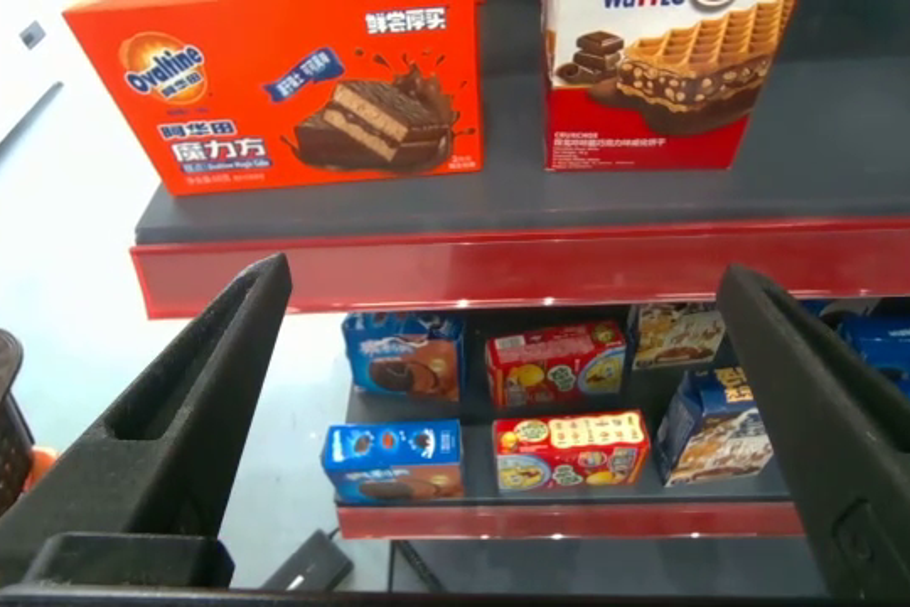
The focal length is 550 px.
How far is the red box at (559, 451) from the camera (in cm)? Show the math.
Real size ≈ 13.9 cm
Edge pixels: (497, 456), (648, 446)
Size in pixels = √((648 − 497)² + (456 − 446)²) = 151 px
Distance = focal length × real size ÷ size in pixels = 550 × 13.9 ÷ 151 = 50.6 cm
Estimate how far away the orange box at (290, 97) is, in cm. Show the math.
Real size ≈ 16.2 cm
Edge pixels: (113, 97), (477, 97)
Size in pixels = 477 − 113 = 364 px
Distance = focal length × real size ÷ size in pixels = 550 × 16.2 ÷ 364 = 24.5 cm
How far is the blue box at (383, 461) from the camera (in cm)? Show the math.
Real size ≈ 12.8 cm
Edge pixels: (322, 465), (460, 458)
Size in pixels = √((460 − 322)² + (465 − 458)²) = 138 px
Distance = focal length × real size ÷ size in pixels = 550 × 12.8 ÷ 138 = 51.0 cm
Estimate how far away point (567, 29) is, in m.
0.23
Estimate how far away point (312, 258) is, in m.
0.27
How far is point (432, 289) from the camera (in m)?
0.28
